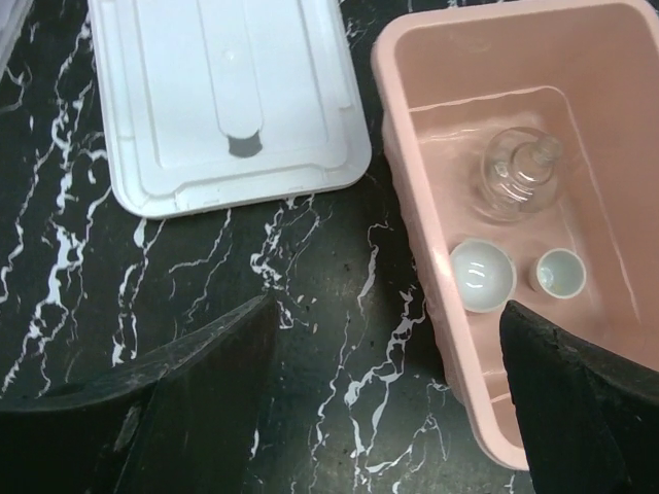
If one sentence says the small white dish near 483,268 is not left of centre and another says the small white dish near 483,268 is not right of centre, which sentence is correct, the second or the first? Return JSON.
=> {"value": "the first"}
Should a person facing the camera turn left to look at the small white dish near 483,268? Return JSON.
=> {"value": "yes"}
